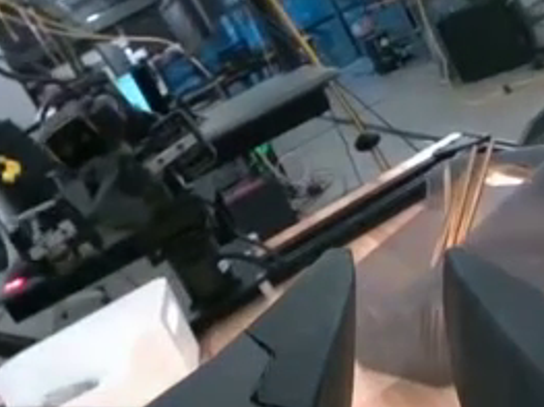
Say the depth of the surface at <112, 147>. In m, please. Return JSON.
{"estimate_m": 0.60}
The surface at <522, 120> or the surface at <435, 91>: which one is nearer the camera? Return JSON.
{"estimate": "surface at <522, 120>"}
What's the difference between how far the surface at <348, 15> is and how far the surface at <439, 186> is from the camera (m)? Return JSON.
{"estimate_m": 4.84}
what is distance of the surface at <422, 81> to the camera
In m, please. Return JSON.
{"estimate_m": 5.28}
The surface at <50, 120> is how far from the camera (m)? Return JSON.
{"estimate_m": 0.61}
